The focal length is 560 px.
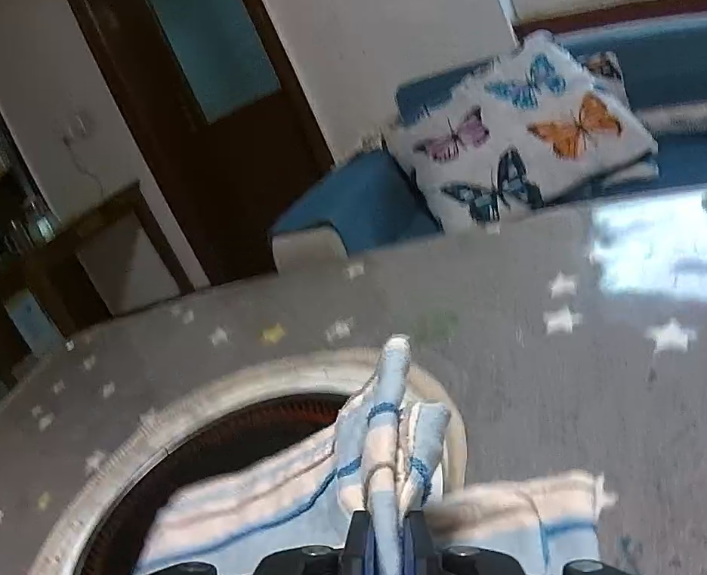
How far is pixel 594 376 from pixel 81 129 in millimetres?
2780

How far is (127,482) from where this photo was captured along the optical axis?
378 millimetres

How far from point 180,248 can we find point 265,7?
1246mm

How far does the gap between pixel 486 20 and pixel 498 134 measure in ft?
2.008

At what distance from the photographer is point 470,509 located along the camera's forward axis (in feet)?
0.665

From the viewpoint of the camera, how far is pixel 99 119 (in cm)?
241.8

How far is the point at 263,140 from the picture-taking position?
240.5 cm

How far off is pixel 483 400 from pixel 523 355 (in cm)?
4.1

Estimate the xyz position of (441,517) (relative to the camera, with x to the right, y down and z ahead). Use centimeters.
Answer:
(3.4, 8.9, 20.3)

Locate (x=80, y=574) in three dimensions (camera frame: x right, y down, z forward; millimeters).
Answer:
(-185, 179, 302)

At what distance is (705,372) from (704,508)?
86 millimetres

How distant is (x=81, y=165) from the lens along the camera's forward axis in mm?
2583

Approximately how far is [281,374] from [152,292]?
2643 mm

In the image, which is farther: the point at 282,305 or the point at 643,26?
the point at 643,26

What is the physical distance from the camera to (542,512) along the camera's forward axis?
0.196 meters

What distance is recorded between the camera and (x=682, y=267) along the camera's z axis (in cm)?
32.5

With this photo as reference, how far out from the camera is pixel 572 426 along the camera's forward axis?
0.247 m

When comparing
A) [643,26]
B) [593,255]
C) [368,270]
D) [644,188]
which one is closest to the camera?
[593,255]

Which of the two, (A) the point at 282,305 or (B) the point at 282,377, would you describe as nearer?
(B) the point at 282,377

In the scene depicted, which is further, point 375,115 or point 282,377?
point 375,115

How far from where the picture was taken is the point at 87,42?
2.205 meters

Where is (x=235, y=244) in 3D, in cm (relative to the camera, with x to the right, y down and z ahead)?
(-57.9, -22.2, 272.1)

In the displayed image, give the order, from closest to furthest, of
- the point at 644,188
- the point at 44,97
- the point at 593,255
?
the point at 593,255 < the point at 644,188 < the point at 44,97
